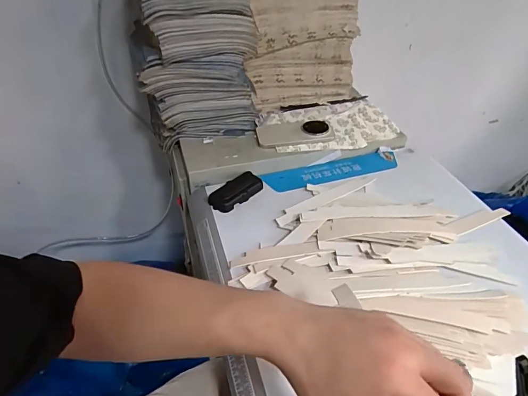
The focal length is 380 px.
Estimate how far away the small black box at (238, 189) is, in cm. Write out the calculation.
Edge pixels: (211, 207), (259, 178)
Physical span ≈ 10.8 cm
Apparent span = √((259 − 211)² + (207 − 178)²) = 56 px
Depth = focal length × physical span / apparent span = 380 × 10.8 / 56 = 73.3 cm
